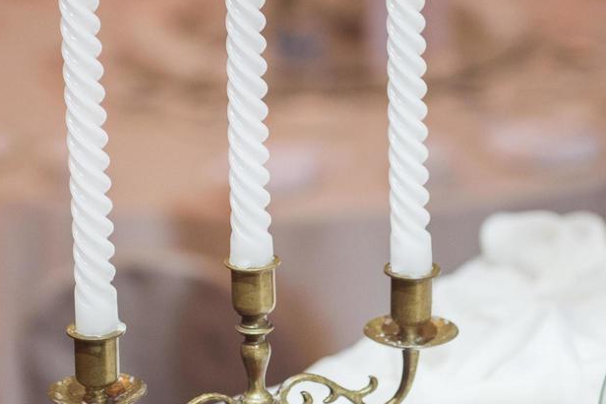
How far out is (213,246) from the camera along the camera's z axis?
2909 mm

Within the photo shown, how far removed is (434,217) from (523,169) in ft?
0.66

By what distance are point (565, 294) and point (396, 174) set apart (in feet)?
2.47

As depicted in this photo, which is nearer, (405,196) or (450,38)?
(405,196)

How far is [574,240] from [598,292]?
0.31ft

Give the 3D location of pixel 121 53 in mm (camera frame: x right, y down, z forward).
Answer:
(-415, -339, 3586)

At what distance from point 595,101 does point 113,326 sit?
238cm

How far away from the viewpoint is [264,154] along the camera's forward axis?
3.02ft

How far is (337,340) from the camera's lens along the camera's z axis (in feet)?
9.59

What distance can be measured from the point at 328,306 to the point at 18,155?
0.72 metres

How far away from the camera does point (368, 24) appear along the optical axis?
336cm

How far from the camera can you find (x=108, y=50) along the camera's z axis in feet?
11.9

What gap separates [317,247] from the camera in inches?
113

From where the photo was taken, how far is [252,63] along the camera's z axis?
2.98 ft

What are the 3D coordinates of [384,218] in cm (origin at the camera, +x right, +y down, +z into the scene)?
(15, 3, 286)

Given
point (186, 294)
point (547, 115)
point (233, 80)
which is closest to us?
point (233, 80)

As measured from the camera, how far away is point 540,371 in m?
1.53

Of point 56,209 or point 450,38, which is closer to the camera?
point 56,209

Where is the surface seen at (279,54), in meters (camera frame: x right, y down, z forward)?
(-0.05, -0.33, 3.49)

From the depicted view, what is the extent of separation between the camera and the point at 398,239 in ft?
3.32

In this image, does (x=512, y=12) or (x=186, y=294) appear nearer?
(x=186, y=294)

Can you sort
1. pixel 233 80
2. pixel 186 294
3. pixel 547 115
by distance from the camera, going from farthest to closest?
pixel 547 115
pixel 186 294
pixel 233 80

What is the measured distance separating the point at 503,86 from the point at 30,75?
1061 mm
